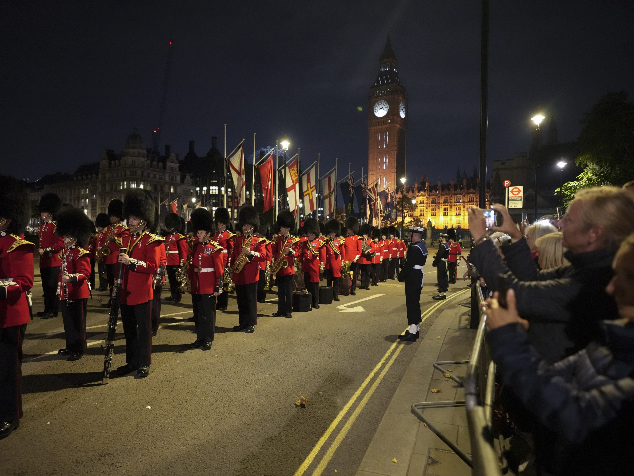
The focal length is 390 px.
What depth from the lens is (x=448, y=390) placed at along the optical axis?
514 centimetres

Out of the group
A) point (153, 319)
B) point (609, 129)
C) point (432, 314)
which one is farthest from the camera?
point (609, 129)

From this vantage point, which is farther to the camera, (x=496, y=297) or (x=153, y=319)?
(x=153, y=319)

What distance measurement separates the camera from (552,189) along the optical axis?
75875 millimetres

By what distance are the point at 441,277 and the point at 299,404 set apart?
9.85 m

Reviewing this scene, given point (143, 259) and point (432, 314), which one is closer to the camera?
point (143, 259)

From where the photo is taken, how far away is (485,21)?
7.21m

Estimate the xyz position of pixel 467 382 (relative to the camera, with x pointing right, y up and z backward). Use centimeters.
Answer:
(86, -82, -220)

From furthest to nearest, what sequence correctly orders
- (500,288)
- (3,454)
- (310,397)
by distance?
(310,397), (3,454), (500,288)

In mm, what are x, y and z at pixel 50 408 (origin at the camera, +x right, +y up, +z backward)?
(-3079, -1971, -4480)

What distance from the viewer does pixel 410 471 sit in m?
3.37

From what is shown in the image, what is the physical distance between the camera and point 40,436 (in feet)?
12.8

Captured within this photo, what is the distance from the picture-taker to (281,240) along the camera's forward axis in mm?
10078

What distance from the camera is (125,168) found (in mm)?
78375

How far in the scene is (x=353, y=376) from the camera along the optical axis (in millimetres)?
5613

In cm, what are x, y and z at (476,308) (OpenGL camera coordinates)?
(327, -144, -795)

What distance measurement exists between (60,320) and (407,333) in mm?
7614

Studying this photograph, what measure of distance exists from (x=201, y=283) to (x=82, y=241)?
2.12 meters

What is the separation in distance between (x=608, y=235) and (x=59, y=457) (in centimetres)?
461

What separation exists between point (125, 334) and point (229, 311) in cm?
473

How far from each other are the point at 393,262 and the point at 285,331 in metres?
11.6

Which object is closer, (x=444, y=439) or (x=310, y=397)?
(x=444, y=439)

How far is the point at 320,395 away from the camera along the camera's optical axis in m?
4.93
